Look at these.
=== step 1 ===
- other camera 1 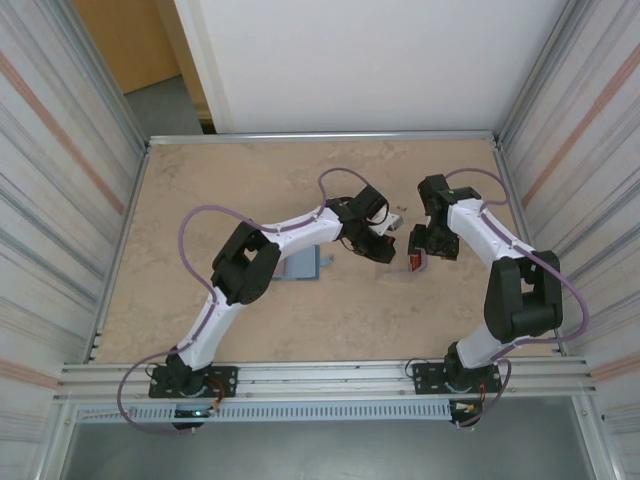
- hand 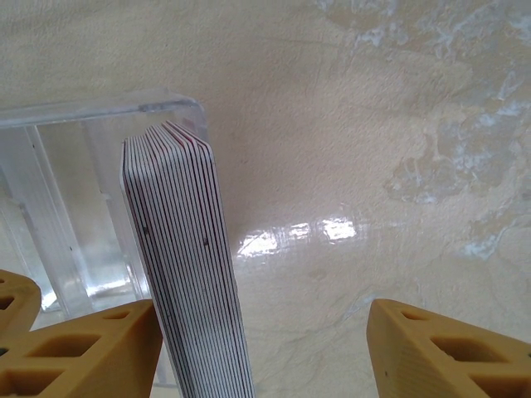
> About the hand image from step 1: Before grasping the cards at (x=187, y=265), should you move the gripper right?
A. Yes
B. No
B. No
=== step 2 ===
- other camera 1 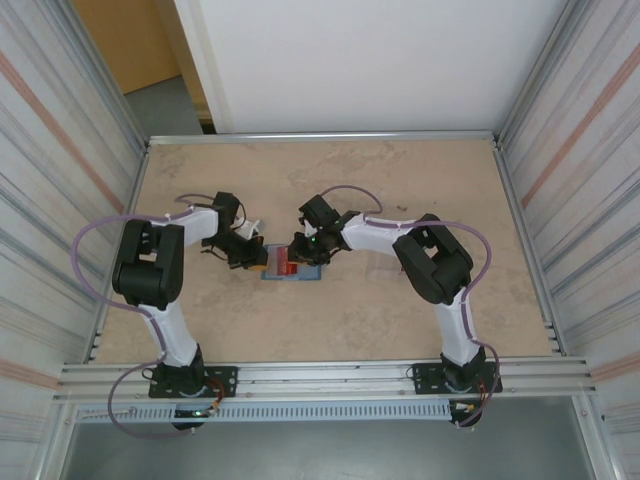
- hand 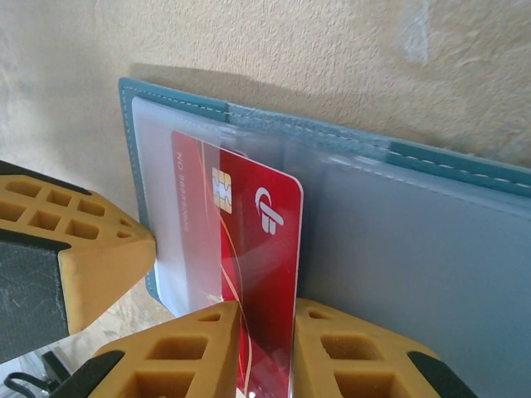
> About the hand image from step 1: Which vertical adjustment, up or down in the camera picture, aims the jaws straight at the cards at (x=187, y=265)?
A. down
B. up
B. up
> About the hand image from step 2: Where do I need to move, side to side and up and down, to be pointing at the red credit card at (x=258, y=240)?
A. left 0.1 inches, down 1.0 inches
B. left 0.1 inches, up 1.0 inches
B. left 0.1 inches, up 1.0 inches
